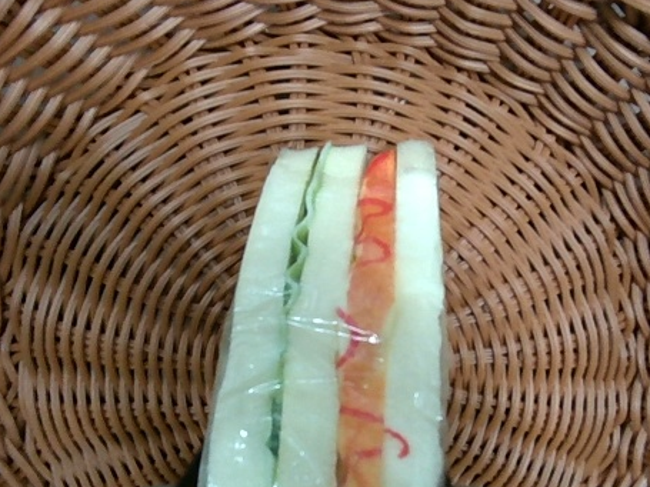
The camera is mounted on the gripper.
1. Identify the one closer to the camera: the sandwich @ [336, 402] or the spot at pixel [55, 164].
The sandwich @ [336, 402]
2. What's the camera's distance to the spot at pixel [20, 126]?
0.169 m
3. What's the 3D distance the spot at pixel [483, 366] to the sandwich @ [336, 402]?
0.084 m
